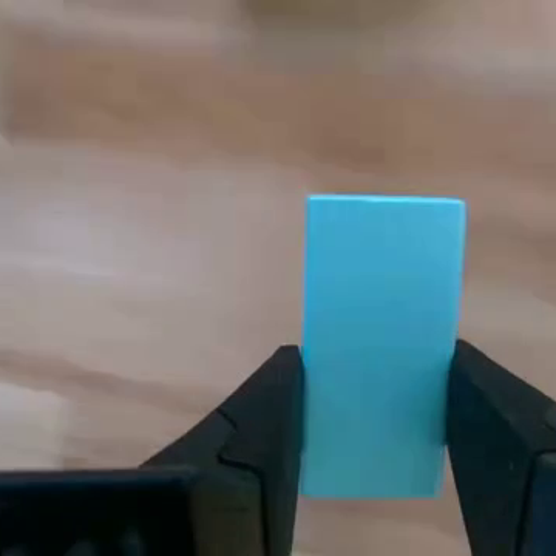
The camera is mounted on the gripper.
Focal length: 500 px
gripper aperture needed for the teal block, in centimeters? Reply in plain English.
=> Probably around 2.7 cm.
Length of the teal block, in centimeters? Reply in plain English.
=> I'd guess 5.6 cm.
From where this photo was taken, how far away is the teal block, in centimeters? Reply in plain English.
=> Roughly 9.1 cm.
